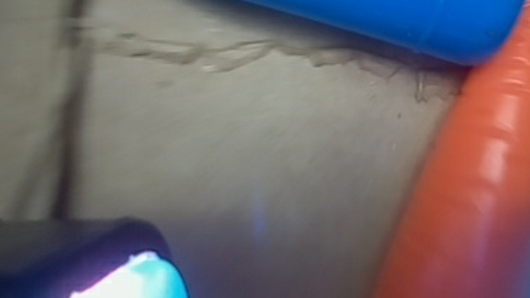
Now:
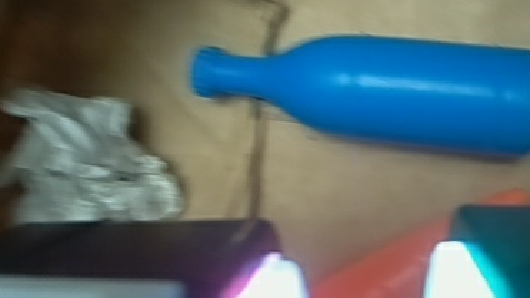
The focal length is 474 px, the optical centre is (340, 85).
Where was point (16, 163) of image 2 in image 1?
out of view
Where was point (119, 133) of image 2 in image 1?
out of view
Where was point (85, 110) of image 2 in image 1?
out of view
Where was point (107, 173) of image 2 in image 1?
out of view
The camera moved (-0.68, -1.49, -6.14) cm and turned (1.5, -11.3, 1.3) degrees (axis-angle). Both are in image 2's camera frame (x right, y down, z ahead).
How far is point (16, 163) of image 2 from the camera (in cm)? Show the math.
In image 1: out of view, so can't triangulate
Estimated depth: about 14.8 cm
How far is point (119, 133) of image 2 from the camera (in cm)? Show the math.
In image 1: out of view, so can't triangulate
Estimated depth: about 16.1 cm
